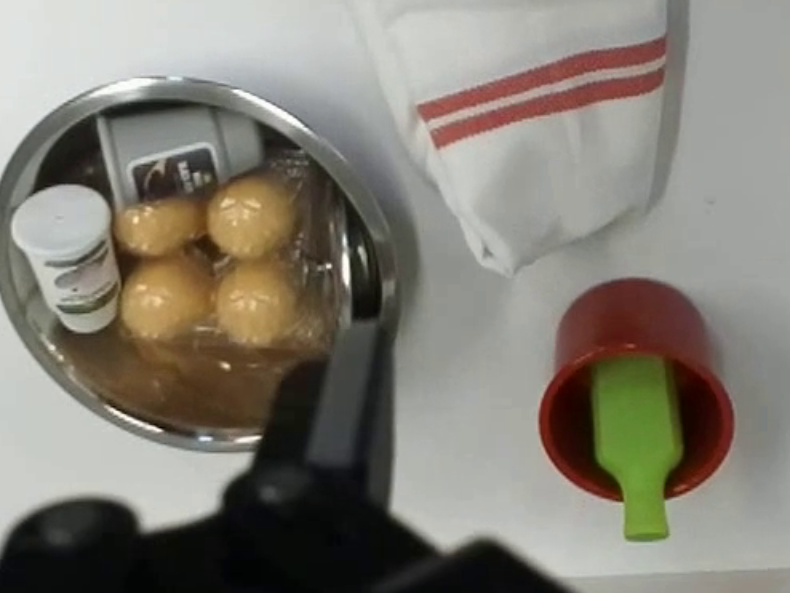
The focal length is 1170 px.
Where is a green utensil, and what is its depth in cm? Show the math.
Position in the image: (637, 424)
Edges: (633, 356), (643, 541)
Span in pixels = sqrt((643 - 633)^2 + (541 - 356)^2) = 185 px
Real span ≈ 8.7 cm
Depth = focal length * real span / span in pixels = 1170 * 8.7 / 185 = 55.0 cm
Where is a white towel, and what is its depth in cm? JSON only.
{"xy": [550, 0], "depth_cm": 52.4}
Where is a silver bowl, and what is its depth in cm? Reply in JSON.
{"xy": [167, 91], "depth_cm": 52.2}
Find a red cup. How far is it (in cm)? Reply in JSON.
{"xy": [582, 320], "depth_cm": 57.9}
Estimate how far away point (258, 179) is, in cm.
55.2
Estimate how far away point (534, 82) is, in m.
0.54
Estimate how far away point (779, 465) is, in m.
0.64
